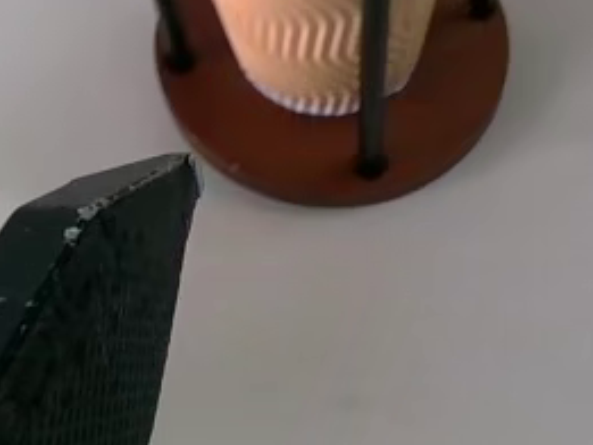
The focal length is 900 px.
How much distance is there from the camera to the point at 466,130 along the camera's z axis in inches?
9.54

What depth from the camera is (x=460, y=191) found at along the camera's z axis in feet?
0.800

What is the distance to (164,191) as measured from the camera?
0.094 m

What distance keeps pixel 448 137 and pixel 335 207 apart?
0.119 ft

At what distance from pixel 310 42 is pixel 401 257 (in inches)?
2.53

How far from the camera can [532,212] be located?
9.46 inches

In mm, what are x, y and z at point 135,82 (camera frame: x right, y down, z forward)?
(-46, -41, 264)

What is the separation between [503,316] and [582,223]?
35 millimetres

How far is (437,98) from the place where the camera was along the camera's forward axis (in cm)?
24.5

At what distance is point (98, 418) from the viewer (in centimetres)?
7.9

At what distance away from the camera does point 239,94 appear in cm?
24.8

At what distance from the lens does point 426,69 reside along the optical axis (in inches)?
9.78

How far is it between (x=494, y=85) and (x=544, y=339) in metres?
0.072

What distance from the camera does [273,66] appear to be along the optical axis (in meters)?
0.224

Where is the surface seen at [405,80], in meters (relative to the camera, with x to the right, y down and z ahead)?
(0.030, -0.039, 0.245)

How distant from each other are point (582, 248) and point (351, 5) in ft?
0.311

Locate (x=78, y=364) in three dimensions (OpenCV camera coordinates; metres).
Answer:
(-0.017, 0.011, 0.075)
